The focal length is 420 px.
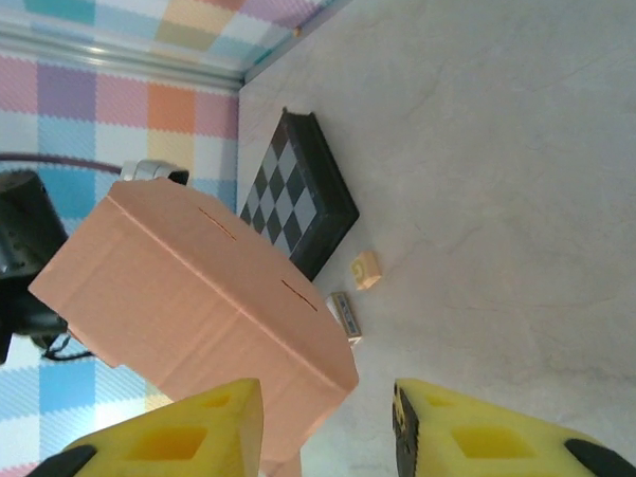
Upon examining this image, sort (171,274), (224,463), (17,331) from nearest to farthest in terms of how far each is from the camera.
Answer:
(224,463)
(171,274)
(17,331)

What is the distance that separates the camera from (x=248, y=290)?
0.133 meters

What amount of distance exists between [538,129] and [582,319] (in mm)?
126

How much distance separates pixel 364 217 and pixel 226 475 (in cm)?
39.6

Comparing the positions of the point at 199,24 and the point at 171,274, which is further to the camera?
the point at 199,24

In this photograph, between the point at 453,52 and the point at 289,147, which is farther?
the point at 289,147

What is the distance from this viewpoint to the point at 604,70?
241 mm

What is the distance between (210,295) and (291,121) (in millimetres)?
432

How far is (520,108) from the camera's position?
28.9 cm

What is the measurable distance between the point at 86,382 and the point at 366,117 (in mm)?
698

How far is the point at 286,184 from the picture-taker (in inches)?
20.75

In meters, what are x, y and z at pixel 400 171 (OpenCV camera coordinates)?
(0.079, -0.064, 0.398)

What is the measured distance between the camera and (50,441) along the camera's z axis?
738mm

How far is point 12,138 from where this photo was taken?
27.15 inches

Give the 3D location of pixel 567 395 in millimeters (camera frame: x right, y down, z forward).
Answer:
(157, 99, 257)

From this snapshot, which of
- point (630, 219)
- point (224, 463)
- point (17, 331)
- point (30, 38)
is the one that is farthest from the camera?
point (30, 38)

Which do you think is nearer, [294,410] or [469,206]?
[294,410]

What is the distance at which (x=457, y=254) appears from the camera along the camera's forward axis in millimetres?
336

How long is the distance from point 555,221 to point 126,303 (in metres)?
0.255

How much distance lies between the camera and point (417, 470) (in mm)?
71

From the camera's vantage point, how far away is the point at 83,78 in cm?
73.4

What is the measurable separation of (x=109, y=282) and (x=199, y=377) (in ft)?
0.130

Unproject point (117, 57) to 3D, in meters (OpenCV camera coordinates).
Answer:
(-0.355, -0.321, 0.738)
